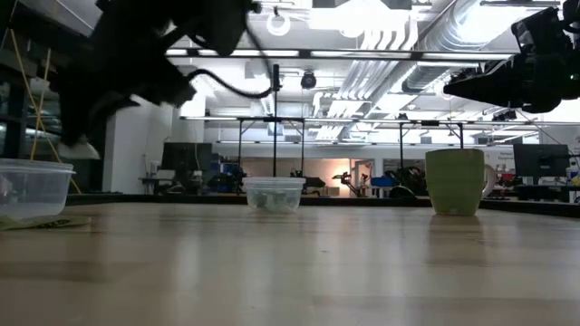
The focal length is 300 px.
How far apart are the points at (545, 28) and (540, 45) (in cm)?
2.6
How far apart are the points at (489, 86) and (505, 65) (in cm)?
3.2
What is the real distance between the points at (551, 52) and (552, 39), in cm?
2.3
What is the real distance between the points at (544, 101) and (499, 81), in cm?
8.3
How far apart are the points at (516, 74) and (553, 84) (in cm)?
6.1
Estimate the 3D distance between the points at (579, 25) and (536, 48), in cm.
7.3
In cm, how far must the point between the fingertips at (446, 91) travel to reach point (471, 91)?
3.2
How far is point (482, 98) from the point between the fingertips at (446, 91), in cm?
4.7
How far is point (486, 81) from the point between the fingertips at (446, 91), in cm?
4.9
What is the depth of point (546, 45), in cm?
36.0
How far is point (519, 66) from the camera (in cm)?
40.7
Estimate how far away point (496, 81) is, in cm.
39.6
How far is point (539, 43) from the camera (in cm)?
36.3
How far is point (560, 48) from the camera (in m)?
0.360
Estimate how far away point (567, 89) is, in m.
0.368
